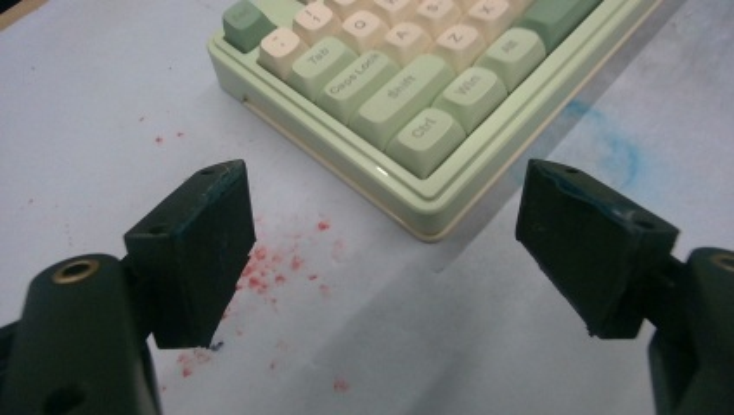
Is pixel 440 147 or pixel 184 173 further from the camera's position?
pixel 184 173

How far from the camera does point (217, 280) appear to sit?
0.08 metres

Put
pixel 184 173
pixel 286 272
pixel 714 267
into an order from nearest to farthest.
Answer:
pixel 714 267 < pixel 286 272 < pixel 184 173

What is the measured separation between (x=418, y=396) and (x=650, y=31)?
17.6 centimetres

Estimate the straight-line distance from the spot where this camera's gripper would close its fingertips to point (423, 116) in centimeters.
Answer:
3.6

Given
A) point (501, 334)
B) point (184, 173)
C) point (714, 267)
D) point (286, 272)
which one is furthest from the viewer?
point (184, 173)

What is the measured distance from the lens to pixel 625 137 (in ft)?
0.46

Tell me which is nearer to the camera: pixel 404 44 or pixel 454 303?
pixel 454 303

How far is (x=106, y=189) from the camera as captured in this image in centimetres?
18.4

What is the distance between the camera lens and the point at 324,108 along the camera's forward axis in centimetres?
14.4

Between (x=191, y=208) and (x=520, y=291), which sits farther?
(x=520, y=291)

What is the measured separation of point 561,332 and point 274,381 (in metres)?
0.09

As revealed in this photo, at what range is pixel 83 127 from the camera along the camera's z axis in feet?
0.70

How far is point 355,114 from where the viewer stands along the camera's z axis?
13.4cm

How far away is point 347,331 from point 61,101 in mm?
236

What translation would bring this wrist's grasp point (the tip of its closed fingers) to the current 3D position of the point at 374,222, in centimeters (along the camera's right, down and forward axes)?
(-0.2, 1.0, 3.7)

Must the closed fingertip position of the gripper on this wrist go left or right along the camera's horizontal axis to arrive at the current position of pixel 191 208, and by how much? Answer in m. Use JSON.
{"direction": "left", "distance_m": 0.041}

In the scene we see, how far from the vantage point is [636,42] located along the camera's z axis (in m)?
0.16

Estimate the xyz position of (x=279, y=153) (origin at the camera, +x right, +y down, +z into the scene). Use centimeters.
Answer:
(-4.0, -2.5, 17.2)

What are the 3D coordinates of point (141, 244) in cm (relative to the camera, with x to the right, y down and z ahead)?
(-4.2, 0.7, 6.9)

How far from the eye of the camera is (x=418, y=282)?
130 mm

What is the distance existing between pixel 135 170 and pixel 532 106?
0.18 meters

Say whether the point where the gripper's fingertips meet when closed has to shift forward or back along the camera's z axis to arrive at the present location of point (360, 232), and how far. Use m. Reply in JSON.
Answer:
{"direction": "forward", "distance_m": 0.036}

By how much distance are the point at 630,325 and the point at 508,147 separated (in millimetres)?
72

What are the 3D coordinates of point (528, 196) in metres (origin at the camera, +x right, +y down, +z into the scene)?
(0.042, -0.003, 0.098)

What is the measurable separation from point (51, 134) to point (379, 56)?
202 millimetres

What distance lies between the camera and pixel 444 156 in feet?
0.41
